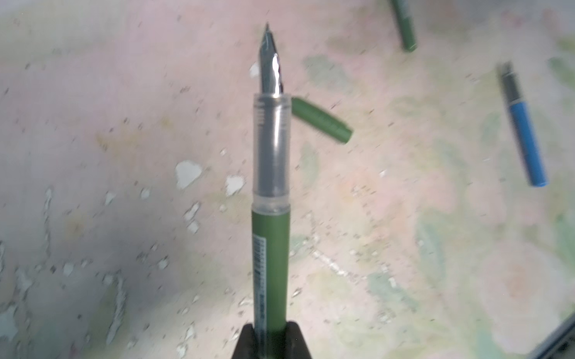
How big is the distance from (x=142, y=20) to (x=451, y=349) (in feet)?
1.161

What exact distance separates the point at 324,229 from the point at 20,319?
20.9cm

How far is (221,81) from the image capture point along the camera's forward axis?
212 mm

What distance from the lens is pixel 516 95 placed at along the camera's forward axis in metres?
0.287

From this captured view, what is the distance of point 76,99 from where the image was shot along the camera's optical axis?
0.591 ft

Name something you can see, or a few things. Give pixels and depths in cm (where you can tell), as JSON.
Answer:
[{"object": "green cap", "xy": [321, 125], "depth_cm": 22.2}, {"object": "counter", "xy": [68, 172], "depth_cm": 16.9}, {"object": "green pen", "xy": [270, 252]}]

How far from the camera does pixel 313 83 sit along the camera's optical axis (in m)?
0.234

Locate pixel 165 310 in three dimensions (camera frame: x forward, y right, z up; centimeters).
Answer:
(16.9, -8.3, -8.3)

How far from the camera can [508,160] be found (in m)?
0.275

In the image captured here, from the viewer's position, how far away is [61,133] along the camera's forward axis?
173 mm

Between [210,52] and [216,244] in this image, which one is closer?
[216,244]

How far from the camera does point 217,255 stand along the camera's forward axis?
0.184 metres

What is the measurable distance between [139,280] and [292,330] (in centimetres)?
13.2

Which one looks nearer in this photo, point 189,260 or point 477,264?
point 189,260

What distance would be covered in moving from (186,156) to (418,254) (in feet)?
0.672

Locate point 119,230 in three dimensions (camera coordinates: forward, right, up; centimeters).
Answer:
(17.1, -11.7, -3.3)

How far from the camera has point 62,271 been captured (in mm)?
157

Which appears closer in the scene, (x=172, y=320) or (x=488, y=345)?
(x=172, y=320)
